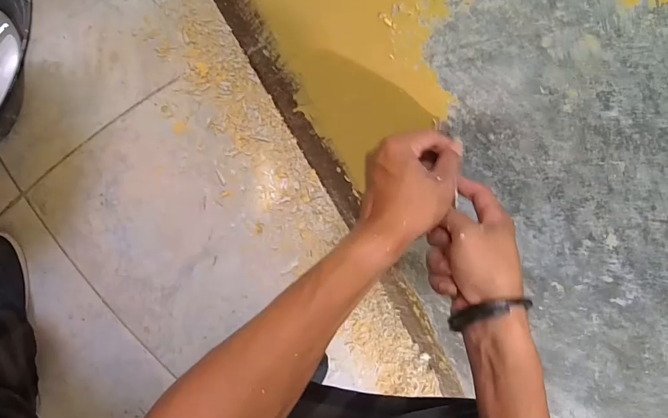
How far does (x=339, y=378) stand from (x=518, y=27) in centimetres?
64.1

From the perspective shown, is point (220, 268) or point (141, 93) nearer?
point (141, 93)

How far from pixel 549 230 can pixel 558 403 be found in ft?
1.21

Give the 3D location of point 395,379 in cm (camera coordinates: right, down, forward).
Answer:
(12.8, 35.2, 78.8)

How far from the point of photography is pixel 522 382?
0.845 ft

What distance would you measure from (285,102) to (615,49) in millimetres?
455

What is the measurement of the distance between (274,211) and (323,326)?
36.4cm

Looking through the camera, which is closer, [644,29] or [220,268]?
[644,29]

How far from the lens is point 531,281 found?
428mm

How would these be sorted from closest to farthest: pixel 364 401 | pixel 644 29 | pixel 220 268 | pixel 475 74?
pixel 644 29, pixel 475 74, pixel 364 401, pixel 220 268

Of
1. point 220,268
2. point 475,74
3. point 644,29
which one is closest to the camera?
point 644,29

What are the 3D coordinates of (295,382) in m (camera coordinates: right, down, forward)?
(-0.028, 0.123, 0.271)

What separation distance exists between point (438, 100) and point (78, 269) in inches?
19.08

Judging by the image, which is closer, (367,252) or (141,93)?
(367,252)

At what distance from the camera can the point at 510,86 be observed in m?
0.30

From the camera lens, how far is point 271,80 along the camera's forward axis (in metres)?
0.57

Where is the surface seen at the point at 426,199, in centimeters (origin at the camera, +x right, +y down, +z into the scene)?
(7.2, -0.8, 31.4)

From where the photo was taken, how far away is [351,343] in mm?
722

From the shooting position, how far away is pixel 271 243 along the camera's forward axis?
624mm

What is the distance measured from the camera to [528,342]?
259mm

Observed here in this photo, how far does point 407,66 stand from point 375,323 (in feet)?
1.70

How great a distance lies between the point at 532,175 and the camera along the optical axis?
1.123 ft

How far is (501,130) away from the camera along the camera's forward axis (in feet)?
1.12
